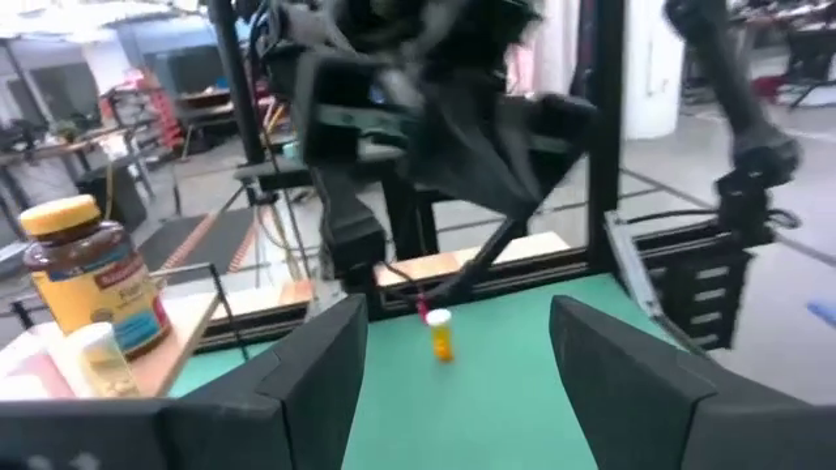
Question: Scanning the photo from top to bottom, which of the amber jar seen at column 96, row 277 or the small white-capped bottle seen at column 99, row 362 would you reach last?
[A] the small white-capped bottle [B] the amber jar
Answer: A

Question: Could the gripper sweep through the whole left half of the photo and hit the small white-capped bottle seen at column 99, row 362?
[A] yes [B] no
Answer: A

